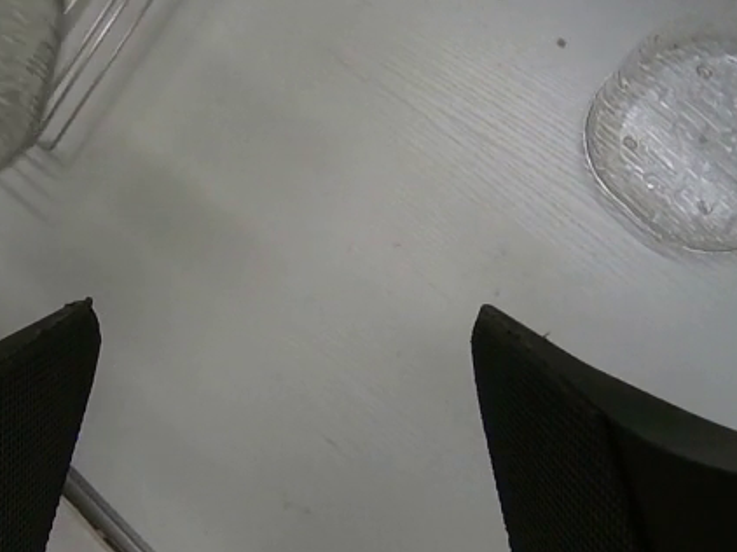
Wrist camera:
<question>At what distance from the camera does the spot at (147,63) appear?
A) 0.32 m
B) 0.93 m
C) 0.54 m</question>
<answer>C</answer>
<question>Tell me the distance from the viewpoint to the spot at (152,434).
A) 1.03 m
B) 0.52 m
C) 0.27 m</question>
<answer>B</answer>
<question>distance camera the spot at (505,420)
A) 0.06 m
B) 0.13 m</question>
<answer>B</answer>
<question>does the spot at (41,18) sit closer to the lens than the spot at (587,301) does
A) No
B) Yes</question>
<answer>B</answer>
